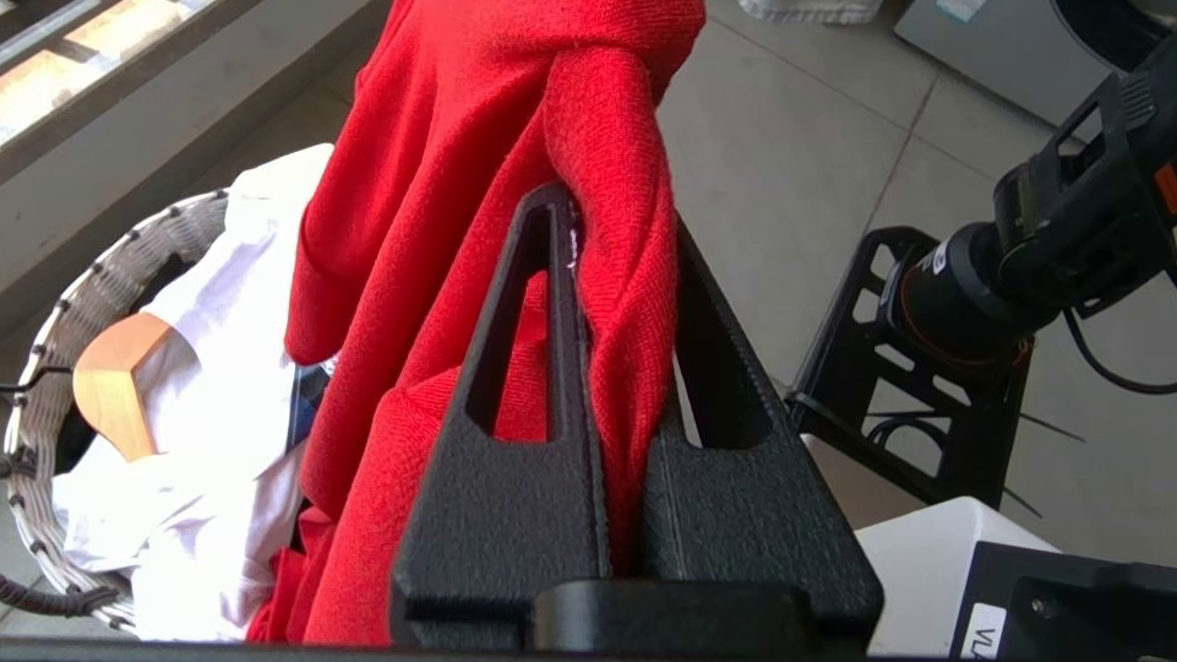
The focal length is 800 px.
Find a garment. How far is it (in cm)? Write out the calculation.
Position in the image: (175, 516)
Opposite edges: (136, 606), (303, 150)
Size in pixels = √((303 − 136)² + (606 − 150)²) = 486 px
Real size ≈ 39.1 cm
Depth = focal length × real size / size in pixels = 800 × 39.1 / 486 = 64.4 cm
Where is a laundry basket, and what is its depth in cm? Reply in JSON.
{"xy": [181, 232], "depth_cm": 74.0}
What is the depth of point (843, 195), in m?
1.35
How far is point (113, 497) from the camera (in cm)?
60.0
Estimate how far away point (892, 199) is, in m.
1.37
